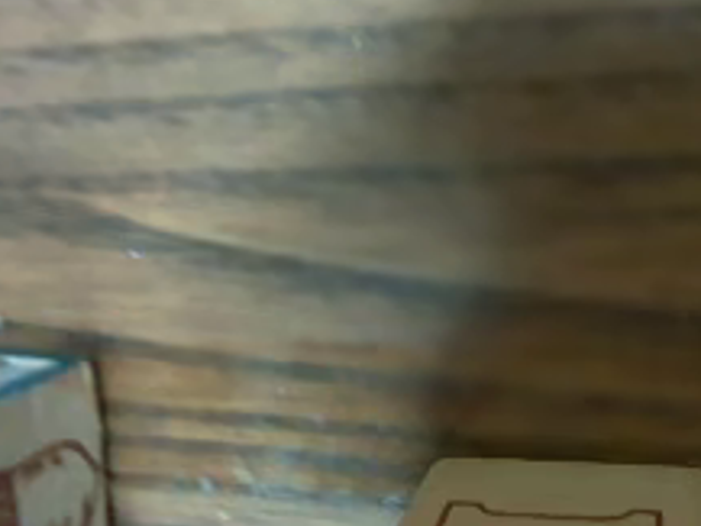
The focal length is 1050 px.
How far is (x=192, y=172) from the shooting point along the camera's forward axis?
116 mm

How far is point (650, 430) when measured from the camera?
0.10 meters

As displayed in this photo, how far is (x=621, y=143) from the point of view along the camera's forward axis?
99mm

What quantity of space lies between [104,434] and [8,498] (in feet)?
0.06

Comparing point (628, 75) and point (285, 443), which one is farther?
point (285, 443)

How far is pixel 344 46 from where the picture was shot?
4.22 inches

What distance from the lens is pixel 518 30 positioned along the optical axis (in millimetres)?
101

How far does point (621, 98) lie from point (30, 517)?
7.2 cm

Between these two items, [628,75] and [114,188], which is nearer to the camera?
[628,75]

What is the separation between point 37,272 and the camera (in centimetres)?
12.5

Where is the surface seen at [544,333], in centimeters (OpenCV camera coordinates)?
(2.0, 0.7, 10.5)

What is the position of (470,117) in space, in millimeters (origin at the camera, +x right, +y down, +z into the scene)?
(12, -14, 104)

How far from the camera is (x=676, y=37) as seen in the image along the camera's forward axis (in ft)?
0.31

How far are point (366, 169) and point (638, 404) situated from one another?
0.120 feet

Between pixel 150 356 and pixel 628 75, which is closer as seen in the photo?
pixel 628 75

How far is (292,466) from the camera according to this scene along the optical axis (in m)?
0.12

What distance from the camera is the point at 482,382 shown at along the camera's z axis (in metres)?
0.11

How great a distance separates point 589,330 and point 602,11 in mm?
32

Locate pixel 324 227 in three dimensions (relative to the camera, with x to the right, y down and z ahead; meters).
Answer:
(-0.002, -0.004, 0.112)

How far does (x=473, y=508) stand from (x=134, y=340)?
0.04 meters
